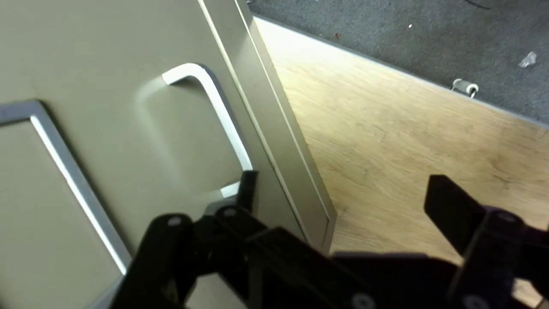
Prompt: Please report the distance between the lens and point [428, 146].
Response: About 38.7 centimetres.

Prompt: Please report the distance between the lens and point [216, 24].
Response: About 30.3 centimetres.

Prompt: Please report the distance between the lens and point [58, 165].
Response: About 13.4 centimetres.

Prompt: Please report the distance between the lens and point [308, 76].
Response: About 40.7 centimetres.

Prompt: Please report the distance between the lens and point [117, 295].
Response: About 7.8 centimetres.

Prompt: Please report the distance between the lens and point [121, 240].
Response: About 14.5 centimetres.

